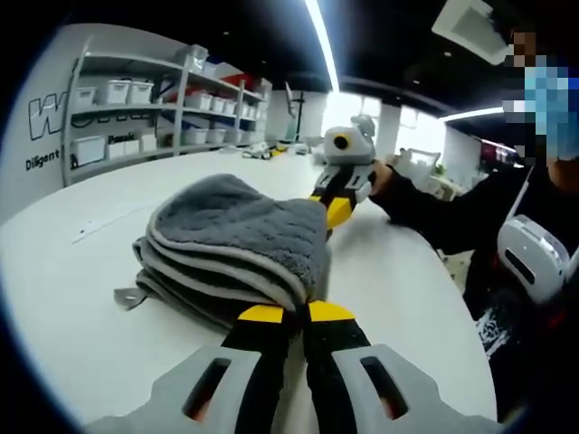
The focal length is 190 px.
Q1. Tell me which of the point at (274, 197) and the point at (219, 279) is more distant from the lens.
A: the point at (274, 197)
B: the point at (219, 279)
A1. A

Q2. What distance separates the point at (384, 181) from the camera?
A: 0.178 metres
B: 0.682 metres
C: 0.349 metres
D: 0.091 metres
A2. C

Q3. Which sits closer to the camera, the point at (354, 65) or the point at (254, 125), in this frame?
A: the point at (354, 65)
B: the point at (254, 125)
A3. A

Q4. Is the point at (239, 106) more than 7 metres from where the picture was taken?
A: Yes
B: No
A4. B

Q5. Where along the depth axis is the point at (434, 268), counting from the camera?
A: 0.233 metres
B: 0.927 metres
C: 0.465 metres
D: 1.850 metres
A5. A

